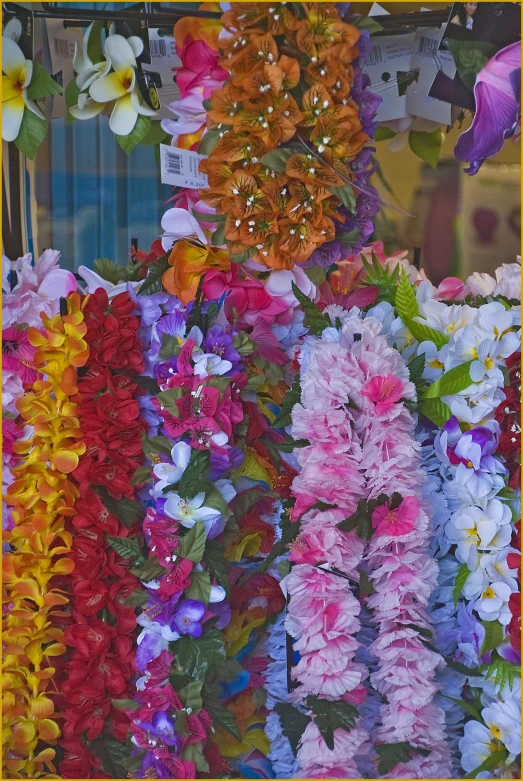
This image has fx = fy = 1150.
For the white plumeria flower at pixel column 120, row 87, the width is six centimetres.
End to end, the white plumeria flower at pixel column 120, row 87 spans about nine centimetres.
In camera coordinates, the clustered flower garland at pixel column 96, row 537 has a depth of ninety-seven centimetres.
